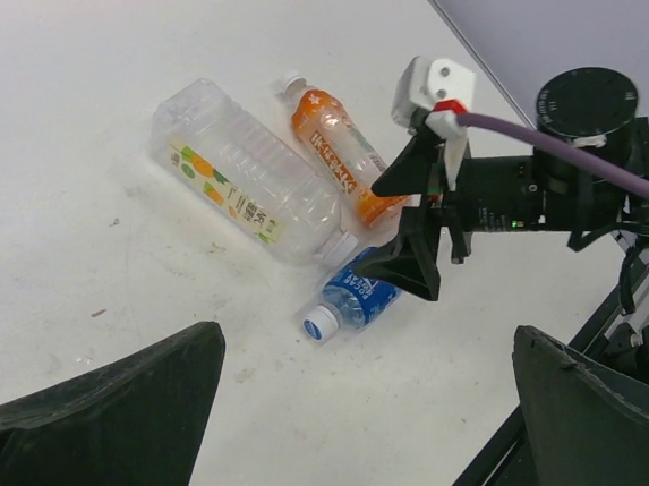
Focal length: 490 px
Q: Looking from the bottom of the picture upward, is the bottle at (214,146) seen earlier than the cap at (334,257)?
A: no
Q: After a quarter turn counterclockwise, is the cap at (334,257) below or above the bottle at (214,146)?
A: above
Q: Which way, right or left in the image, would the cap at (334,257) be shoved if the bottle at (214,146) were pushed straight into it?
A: right
